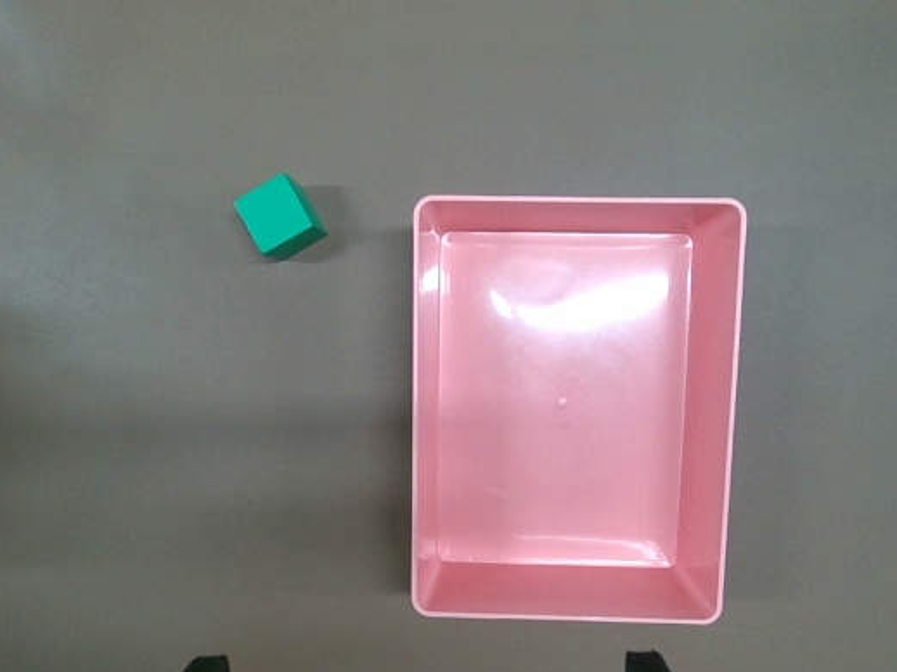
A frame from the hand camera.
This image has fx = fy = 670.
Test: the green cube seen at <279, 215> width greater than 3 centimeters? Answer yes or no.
Yes.
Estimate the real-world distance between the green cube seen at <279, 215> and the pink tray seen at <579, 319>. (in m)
Approx. 0.266 meters.
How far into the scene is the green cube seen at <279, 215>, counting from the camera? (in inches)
Approx. 21.2 inches.
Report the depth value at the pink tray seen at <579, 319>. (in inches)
Approx. 23.2 inches.
